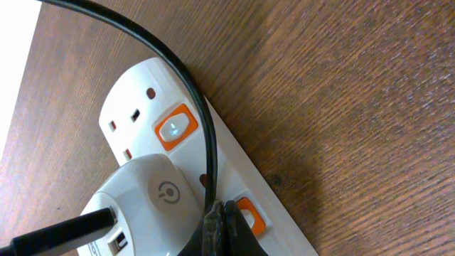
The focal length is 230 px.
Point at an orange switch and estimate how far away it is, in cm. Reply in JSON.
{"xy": [258, 228], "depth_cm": 9.7}
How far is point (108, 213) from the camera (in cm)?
8.5
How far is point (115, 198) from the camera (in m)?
0.086
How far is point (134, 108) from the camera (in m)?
0.129
